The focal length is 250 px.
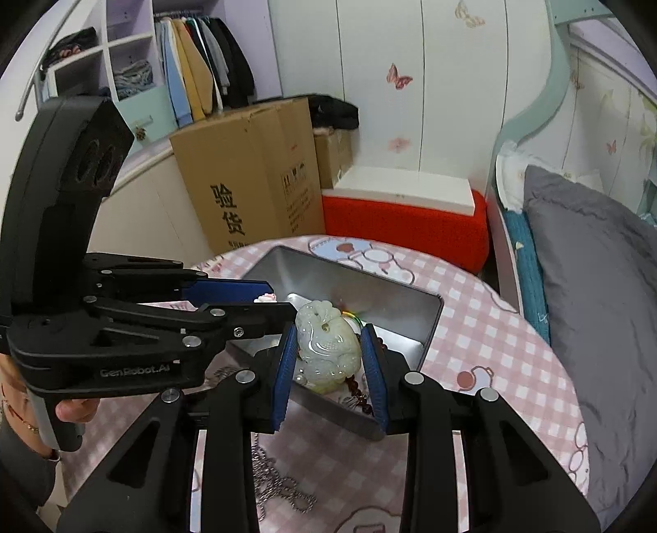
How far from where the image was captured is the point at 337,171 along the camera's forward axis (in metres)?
1.110

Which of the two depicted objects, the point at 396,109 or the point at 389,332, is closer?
the point at 389,332

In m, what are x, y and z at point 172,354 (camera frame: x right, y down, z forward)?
(-0.050, 0.028, 0.067)

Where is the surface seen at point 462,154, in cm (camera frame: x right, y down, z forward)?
(65.6, -55.2, 103.0)

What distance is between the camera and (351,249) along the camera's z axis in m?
0.294

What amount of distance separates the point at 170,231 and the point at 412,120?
118.2cm

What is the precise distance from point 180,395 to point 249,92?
1.382m

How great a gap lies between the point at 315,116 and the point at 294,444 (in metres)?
1.052

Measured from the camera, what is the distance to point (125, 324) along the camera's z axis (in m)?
0.073

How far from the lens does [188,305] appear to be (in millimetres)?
256

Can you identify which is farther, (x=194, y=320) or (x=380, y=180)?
(x=380, y=180)

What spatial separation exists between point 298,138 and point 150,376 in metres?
0.871

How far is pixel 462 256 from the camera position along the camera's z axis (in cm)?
102.2

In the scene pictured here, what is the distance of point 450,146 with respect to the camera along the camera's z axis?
102.9 cm

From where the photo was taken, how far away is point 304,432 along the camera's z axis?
0.520 feet

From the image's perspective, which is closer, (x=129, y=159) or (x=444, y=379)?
(x=444, y=379)

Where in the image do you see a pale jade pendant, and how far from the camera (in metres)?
(326, 348), 0.113 metres

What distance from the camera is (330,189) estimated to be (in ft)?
3.622
